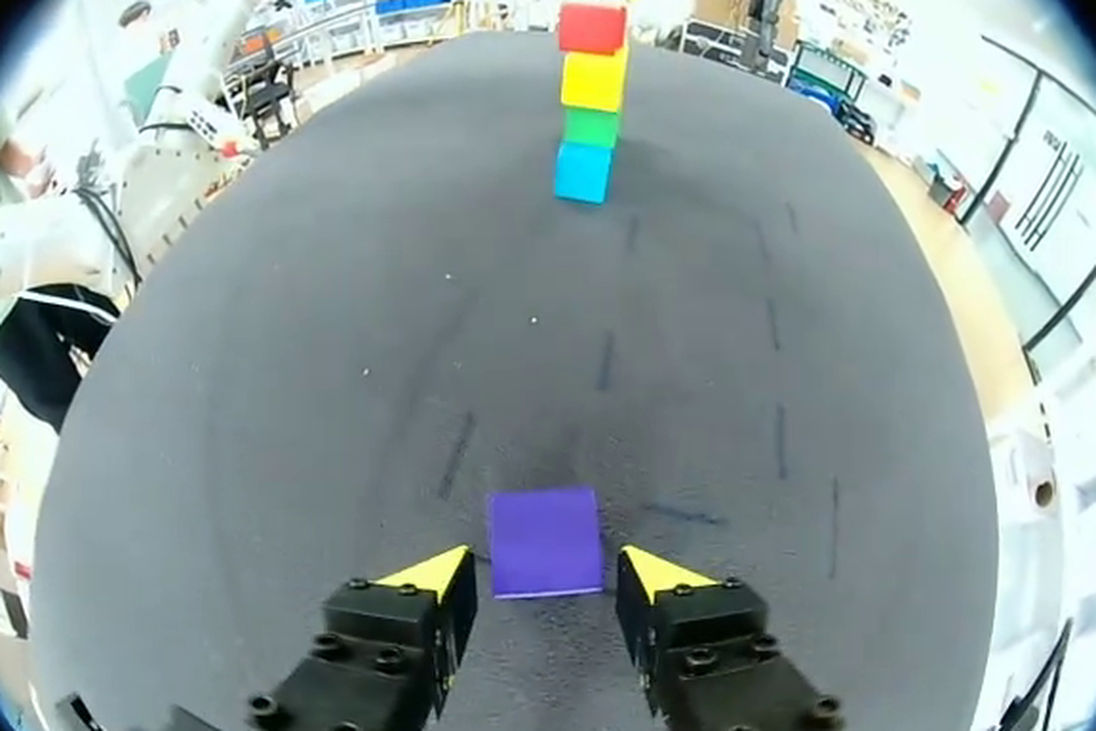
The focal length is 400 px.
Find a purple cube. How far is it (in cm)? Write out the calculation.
Position in the image: (545, 539)
Opposite edges: (491, 546), (601, 539)
Size in the image = √((601 - 491)² + (546 - 539)²) = 110 px
Actual size ≈ 2.8 cm
Distance = focal length × actual size / size in the image = 400 × 2.8 / 110 = 10.2 cm
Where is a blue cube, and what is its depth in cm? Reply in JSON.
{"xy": [583, 164], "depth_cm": 20.2}
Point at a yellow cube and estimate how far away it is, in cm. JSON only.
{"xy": [592, 82], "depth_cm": 15.9}
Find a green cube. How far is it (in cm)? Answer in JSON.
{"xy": [588, 126], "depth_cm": 18.3}
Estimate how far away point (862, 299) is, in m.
0.205
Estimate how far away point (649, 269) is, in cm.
19.6
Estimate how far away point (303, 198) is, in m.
0.224
